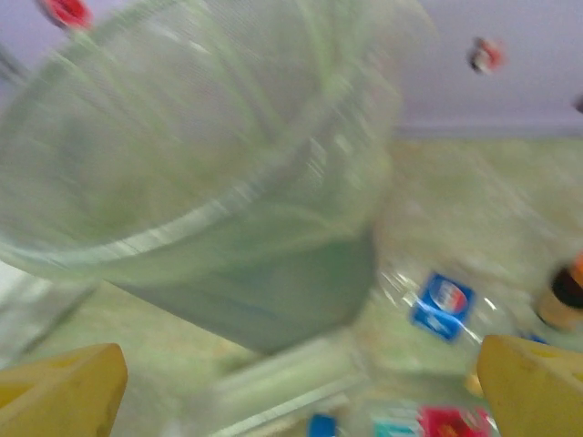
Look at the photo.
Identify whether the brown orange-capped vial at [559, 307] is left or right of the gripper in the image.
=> right
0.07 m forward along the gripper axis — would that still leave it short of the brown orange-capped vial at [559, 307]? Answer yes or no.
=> yes
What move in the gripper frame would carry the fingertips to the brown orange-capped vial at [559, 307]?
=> right 0.221 m, down 0.119 m and forward 0.168 m
